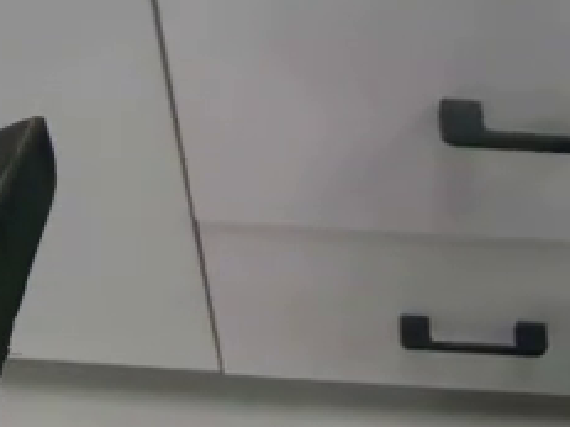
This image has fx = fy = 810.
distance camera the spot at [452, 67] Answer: Estimated at 36.5 centimetres.
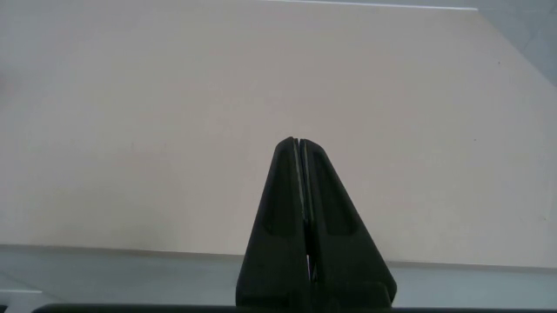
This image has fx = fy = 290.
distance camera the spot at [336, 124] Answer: Estimated at 35.8 centimetres.
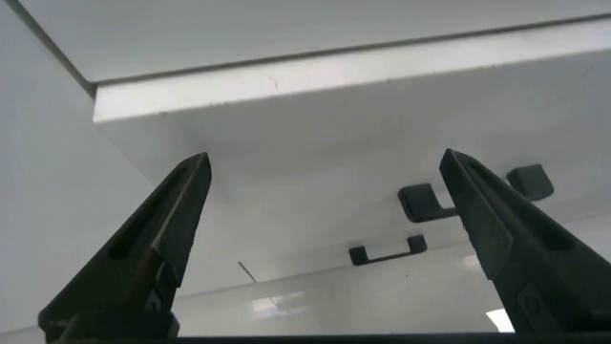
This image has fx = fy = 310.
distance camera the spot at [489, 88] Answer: Estimated at 15.0 centimetres.
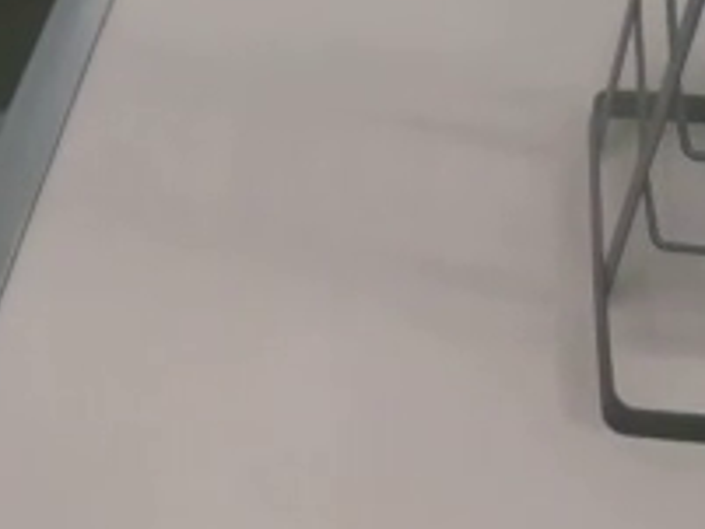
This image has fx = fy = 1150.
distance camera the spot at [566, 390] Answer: Estimated at 33.9 centimetres.
